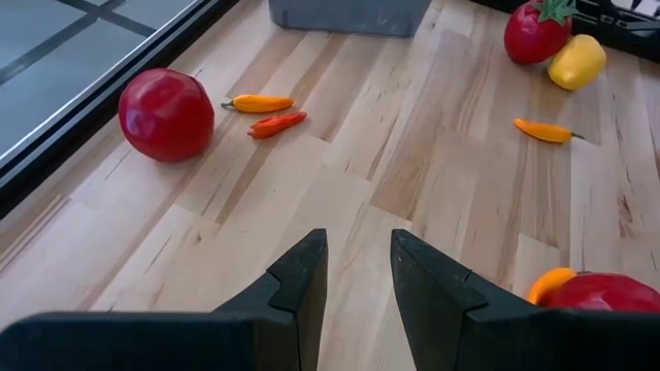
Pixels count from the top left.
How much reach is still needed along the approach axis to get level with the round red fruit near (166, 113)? That'd be 14.5 cm.
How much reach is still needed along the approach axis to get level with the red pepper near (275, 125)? That'd be 20.3 cm.
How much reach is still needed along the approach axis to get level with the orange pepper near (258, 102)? That'd be 21.9 cm.
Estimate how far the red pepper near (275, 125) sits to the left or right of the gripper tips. 6.1 cm to the left, more or less.
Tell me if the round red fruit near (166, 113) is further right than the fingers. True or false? false
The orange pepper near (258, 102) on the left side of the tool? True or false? true
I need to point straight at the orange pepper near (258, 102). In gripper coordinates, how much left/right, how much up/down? Move the gripper 7.9 cm to the left and 2.5 cm up.
